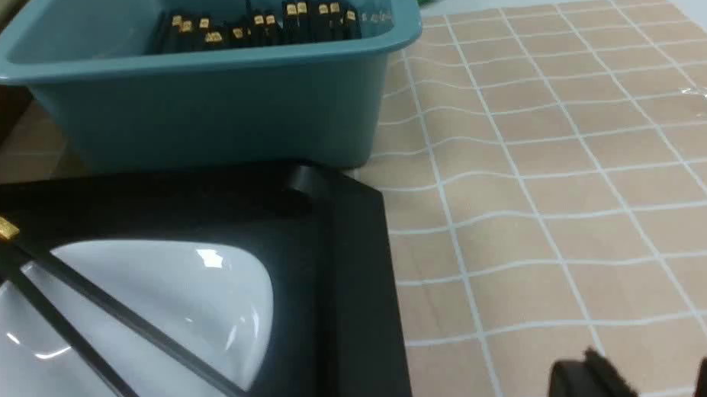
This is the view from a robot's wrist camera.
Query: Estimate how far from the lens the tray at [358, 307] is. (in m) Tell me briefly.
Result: 0.284 m.
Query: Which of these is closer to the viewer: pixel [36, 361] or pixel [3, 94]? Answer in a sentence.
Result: Pixel [36, 361] is nearer.
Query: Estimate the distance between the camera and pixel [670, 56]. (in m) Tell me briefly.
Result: Approximately 0.516 m.
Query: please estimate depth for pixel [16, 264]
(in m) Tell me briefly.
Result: Close to 0.314 m.
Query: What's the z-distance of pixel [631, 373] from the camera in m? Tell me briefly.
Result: Roughly 0.282 m.
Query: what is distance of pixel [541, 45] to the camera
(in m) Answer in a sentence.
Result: It's about 0.551 m away.
